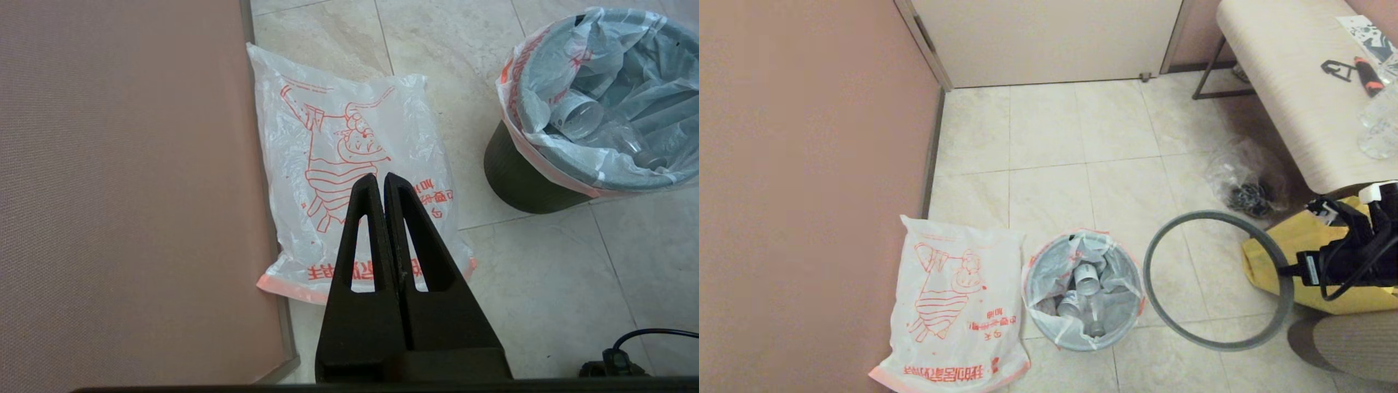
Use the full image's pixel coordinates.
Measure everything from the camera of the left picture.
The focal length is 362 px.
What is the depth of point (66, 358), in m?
0.251
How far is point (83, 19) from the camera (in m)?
0.315
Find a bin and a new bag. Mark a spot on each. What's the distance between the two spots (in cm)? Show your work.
Bin: at (518, 180), depth ≈ 60.9 cm
New bag: at (349, 148), depth ≈ 66.6 cm
Difference in the image plane ≈ 29.4 cm
Depth difference = 66.6 − 60.9 = 5.7 cm
Total distance = √(difference in the image plane² + depth difference²) = √(29.4² + 5.7²) = 29.9 cm
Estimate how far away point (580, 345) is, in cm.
63.7
